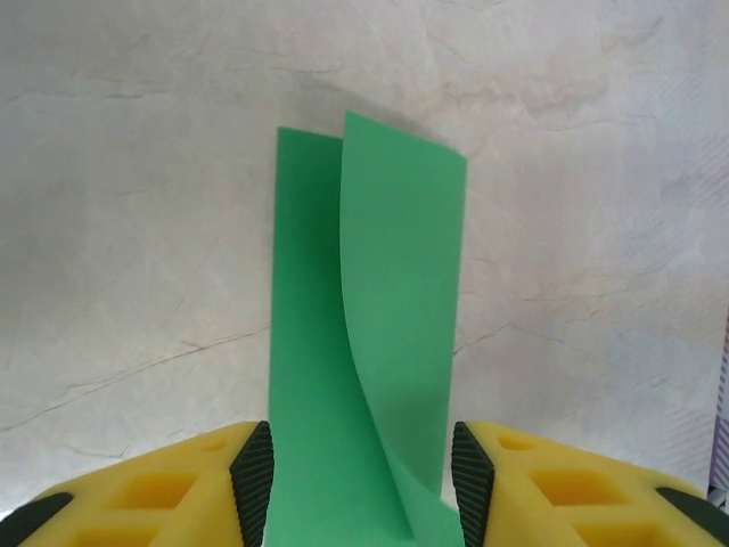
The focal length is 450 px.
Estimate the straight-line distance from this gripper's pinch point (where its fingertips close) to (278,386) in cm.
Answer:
8.1

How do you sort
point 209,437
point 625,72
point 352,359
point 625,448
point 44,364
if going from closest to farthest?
point 209,437 < point 44,364 < point 352,359 < point 625,72 < point 625,448

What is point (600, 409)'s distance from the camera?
329 millimetres

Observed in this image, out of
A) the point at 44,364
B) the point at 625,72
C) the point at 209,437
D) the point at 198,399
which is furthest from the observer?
the point at 625,72

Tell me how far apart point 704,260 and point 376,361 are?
0.408 metres

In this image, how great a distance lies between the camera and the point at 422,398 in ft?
0.700

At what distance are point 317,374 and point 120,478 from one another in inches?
4.45

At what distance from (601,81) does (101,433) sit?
1.073 ft

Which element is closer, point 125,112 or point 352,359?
point 125,112

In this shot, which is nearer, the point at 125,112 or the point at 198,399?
the point at 125,112

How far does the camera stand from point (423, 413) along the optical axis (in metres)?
0.215

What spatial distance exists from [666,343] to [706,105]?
215mm

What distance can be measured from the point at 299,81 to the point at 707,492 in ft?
2.096

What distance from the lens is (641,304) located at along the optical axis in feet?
1.163

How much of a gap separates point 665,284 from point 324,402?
1.129 ft

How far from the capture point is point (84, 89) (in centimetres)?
12.2

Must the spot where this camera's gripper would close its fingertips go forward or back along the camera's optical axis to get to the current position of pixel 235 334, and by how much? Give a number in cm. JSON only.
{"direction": "forward", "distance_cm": 6.3}

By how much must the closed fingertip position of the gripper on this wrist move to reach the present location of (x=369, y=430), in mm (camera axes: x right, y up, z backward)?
(4, -33, -103)

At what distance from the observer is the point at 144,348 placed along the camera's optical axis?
138 millimetres

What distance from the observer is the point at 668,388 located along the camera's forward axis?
1.335 ft

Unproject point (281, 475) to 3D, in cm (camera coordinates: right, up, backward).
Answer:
(-2.9, -7.7, -17.2)

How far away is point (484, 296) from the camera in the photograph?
234 millimetres

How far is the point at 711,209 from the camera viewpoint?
0.429 meters

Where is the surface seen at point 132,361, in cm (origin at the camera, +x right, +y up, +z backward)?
(-6.9, -2.7, -13.6)

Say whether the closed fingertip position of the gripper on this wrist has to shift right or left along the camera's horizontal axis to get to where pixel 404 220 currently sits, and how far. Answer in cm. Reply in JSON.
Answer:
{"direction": "right", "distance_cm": 2.0}

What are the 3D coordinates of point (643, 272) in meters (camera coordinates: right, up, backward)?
(0.224, 0.002, -0.348)
